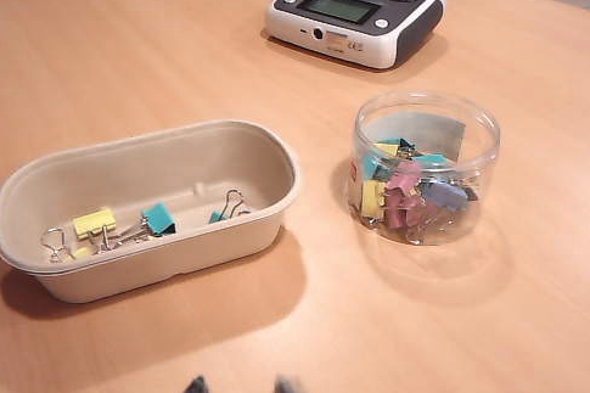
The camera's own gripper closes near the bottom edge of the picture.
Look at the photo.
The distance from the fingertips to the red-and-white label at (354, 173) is three hundred millimetres.
